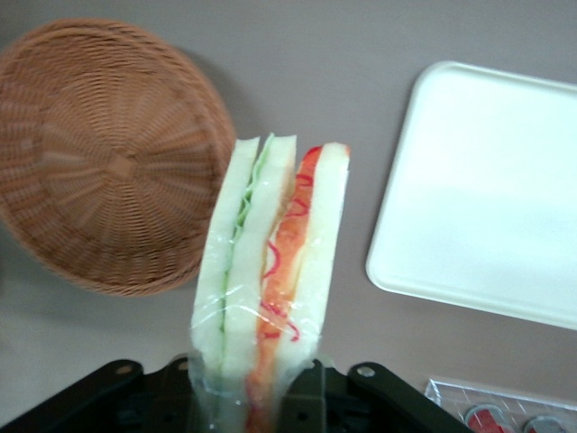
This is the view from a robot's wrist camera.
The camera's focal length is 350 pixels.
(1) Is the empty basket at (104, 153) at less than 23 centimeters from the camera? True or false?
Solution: false
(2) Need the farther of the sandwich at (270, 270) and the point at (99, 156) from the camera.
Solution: the point at (99, 156)
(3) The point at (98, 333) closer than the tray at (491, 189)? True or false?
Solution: false
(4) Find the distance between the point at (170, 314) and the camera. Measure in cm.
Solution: approximately 48.0 centimeters
